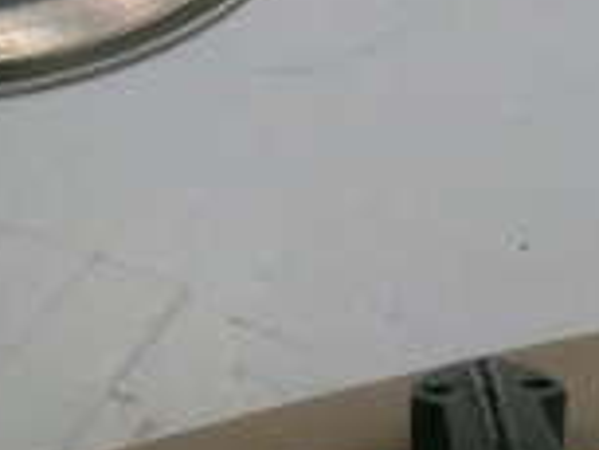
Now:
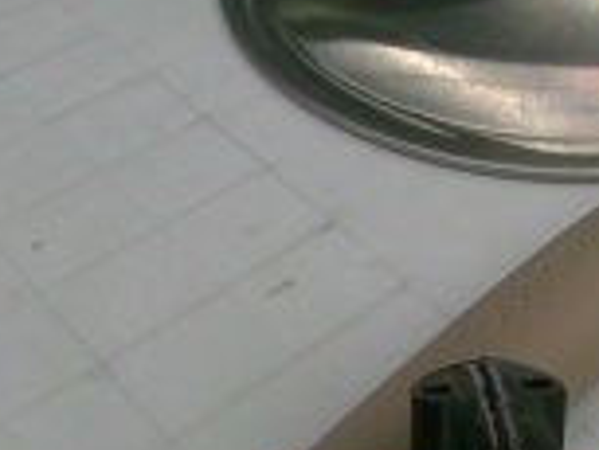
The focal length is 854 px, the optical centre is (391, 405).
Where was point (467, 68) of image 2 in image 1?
out of view
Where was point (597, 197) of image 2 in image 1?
[88, 89]
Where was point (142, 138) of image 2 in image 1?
out of view
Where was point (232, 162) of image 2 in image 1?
out of view
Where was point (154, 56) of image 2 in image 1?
out of view
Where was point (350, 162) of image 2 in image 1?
out of view
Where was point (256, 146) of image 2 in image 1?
out of view
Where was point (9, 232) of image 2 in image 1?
out of view
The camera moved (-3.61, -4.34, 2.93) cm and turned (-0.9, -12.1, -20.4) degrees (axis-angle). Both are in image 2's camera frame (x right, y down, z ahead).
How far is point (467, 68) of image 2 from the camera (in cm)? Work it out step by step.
In image 1: out of view, so can't triangulate
Depth ≈ 17.1 cm
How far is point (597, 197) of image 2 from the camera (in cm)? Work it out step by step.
In image 1: (88, 89)
Lens distortion: small
Corrected for the turn = (88, 89) rotated by (0.9, 12.1, 20.4) degrees = (400, 33)
Parallax in x = 400 − 597 = -197 px
Pixels from centre = 400 − 391 = 9 px
Depth = (focal length × move right − pixels from centre × move ahead) / parallax = (854 × (-3.61) − 9 × 2.93) / (-197) = (-3082.94 − 26.37) / (-197) = -3109.31 / (-197) = 15.8 cm
